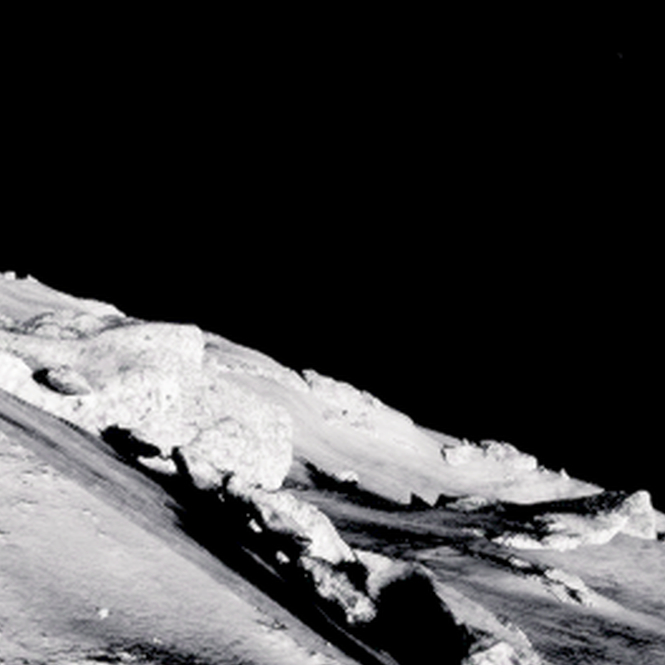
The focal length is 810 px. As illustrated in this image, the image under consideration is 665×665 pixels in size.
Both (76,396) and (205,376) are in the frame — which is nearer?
(76,396)

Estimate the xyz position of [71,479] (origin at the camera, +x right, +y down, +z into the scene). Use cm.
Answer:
(-145, 82, 444)

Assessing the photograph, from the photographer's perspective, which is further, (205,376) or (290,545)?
(205,376)

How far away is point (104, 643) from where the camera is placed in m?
3.11

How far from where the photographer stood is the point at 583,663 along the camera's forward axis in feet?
127

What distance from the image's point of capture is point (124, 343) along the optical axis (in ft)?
34.5

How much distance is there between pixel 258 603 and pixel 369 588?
2.39 feet

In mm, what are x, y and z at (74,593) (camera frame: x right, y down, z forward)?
(-1070, 1077, 3329)

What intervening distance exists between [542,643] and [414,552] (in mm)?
24333

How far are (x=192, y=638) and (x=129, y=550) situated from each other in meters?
0.65

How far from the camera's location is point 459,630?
4.15m

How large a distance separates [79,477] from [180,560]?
3.90 ft

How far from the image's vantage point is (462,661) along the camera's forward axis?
398cm

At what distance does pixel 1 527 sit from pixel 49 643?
30.2 inches

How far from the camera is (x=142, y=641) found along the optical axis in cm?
325

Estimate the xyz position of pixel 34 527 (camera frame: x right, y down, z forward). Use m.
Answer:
(-1.36, 0.89, 3.66)

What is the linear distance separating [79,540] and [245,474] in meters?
6.62

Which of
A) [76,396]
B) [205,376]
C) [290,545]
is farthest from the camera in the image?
[205,376]

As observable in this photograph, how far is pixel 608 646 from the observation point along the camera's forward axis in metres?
47.2

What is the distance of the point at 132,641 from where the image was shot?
3.21 meters

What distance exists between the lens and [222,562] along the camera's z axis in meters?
5.65

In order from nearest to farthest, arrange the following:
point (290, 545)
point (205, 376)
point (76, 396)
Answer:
point (290, 545)
point (76, 396)
point (205, 376)
